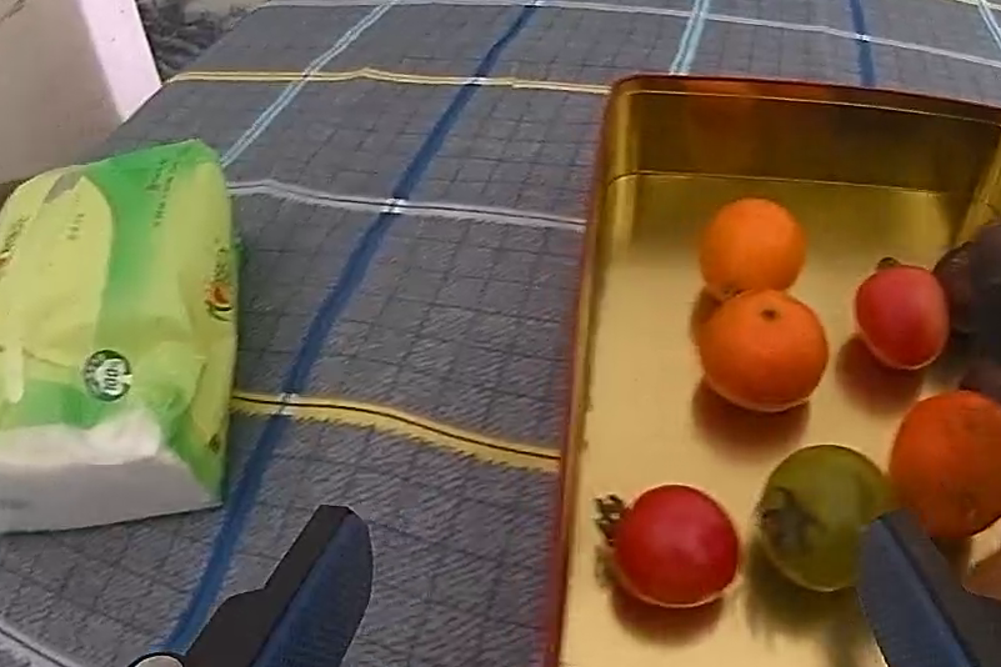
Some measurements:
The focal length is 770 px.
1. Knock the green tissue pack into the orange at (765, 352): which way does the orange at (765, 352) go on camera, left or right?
right
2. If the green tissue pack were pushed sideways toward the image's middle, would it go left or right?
right
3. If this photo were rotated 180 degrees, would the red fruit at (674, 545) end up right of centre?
no
